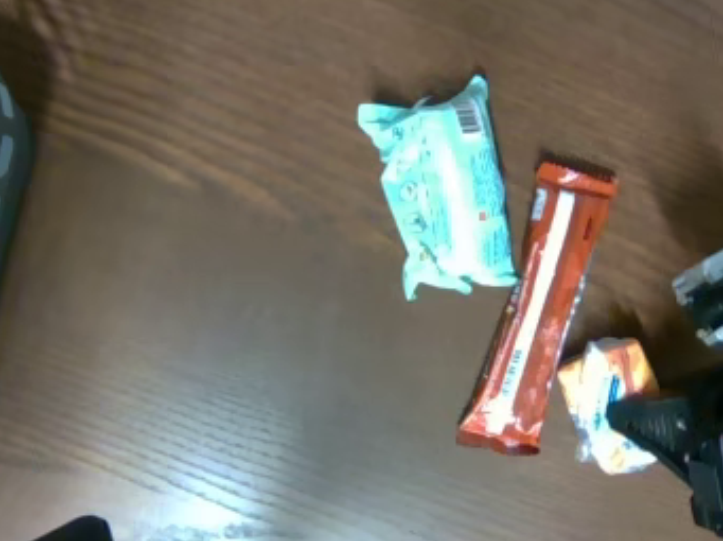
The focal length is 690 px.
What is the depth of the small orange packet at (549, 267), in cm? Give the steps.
True size ~ 18.0 cm
Endpoints: (496, 448), (579, 169)
Apparent size = sqrt((579 - 496)**2 + (448 - 169)**2) = 291 px
Depth = focal length * true size / apparent size = 690 * 18.0 / 291 = 42.7 cm
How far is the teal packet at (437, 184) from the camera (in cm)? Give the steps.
True size ~ 11.3 cm
Endpoints: (422, 100), (458, 290)
Apparent size = sqrt((458 - 422)**2 + (290 - 100)**2) = 193 px
Depth = focal length * true size / apparent size = 690 * 11.3 / 193 = 40.4 cm
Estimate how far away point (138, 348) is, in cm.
41.1
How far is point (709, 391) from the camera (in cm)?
35.3
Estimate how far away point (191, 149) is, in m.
0.409
